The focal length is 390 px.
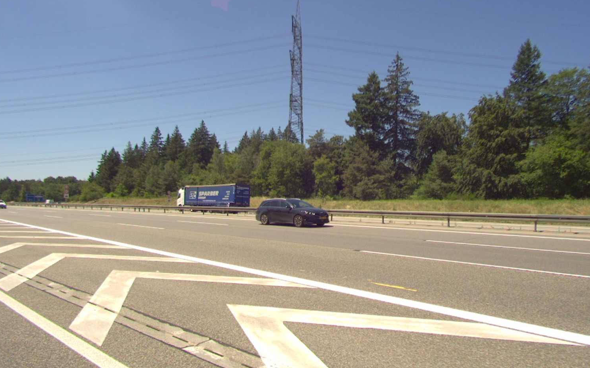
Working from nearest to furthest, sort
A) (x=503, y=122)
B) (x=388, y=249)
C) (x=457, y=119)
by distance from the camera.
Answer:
(x=388, y=249) → (x=503, y=122) → (x=457, y=119)

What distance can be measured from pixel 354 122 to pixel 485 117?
24571 mm

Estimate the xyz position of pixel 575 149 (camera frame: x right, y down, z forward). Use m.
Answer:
(38.65, -4.68, 53.41)

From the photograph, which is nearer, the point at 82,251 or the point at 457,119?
the point at 82,251

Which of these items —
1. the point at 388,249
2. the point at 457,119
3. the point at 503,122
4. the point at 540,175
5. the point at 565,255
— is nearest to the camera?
the point at 565,255

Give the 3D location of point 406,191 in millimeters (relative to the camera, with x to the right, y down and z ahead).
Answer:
(21487, 1364, 75100)

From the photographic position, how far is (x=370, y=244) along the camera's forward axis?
43.8 feet

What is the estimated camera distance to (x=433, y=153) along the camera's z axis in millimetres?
78919

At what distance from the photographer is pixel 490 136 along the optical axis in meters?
58.8

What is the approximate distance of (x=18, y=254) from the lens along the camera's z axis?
12.5m

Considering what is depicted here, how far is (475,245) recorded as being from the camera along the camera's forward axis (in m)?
12.8

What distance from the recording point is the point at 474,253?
10.7 m

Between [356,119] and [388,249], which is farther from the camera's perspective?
[356,119]

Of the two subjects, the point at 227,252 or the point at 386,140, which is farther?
the point at 386,140

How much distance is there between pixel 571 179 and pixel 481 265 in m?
53.1

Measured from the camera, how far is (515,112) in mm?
59489

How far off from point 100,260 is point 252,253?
161 inches

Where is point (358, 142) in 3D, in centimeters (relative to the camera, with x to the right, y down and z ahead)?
(1279, -794, 7850)

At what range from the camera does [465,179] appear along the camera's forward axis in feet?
202

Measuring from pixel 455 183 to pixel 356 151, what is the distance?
1946 centimetres

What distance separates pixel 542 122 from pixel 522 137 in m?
6.79

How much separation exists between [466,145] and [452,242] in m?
55.4

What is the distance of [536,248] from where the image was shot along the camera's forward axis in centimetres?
1173
